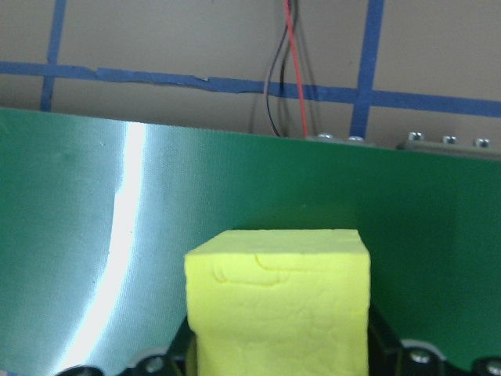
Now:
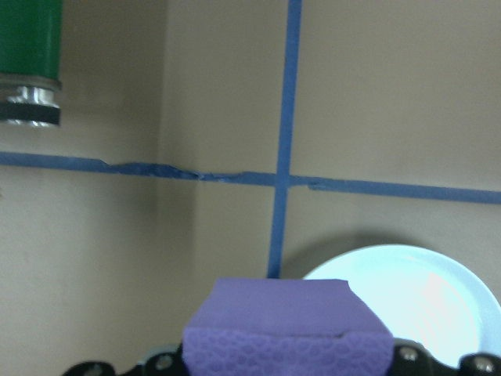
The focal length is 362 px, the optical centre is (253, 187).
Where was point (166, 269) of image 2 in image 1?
out of view
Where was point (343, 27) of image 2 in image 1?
out of view
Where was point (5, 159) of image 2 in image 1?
out of view
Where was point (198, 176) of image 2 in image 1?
out of view
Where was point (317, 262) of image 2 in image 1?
out of view
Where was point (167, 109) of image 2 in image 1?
out of view
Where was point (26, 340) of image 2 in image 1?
out of view
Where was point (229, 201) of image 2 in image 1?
out of view
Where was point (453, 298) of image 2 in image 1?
out of view
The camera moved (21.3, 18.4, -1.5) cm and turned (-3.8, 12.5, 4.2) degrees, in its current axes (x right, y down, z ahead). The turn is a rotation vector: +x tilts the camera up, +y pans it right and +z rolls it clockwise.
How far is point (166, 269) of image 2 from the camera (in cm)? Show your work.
In image 1: out of view, so can't triangulate
Depth ≈ 27.8 cm
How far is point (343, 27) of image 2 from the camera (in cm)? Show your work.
In image 1: out of view, so can't triangulate
Depth ≈ 26.6 cm
